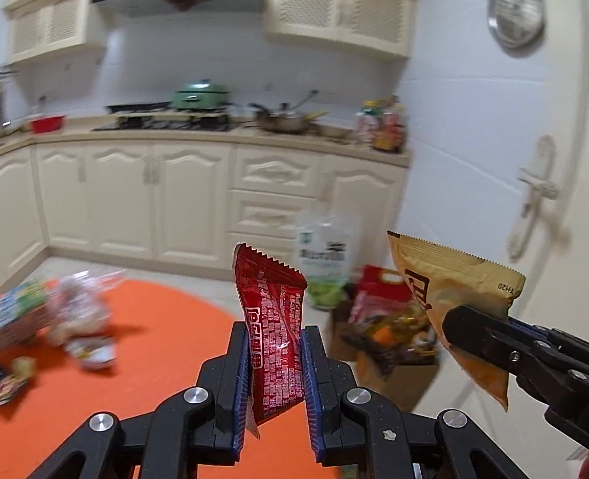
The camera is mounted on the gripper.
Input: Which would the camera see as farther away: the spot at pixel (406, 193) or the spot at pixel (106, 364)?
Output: the spot at pixel (406, 193)
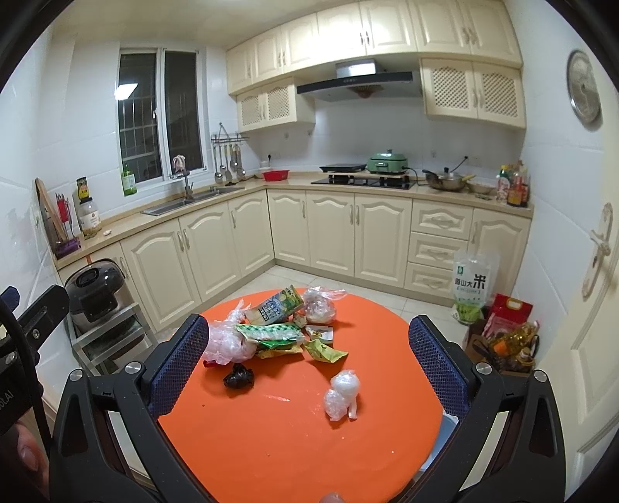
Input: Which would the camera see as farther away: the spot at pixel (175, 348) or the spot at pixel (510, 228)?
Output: the spot at pixel (510, 228)
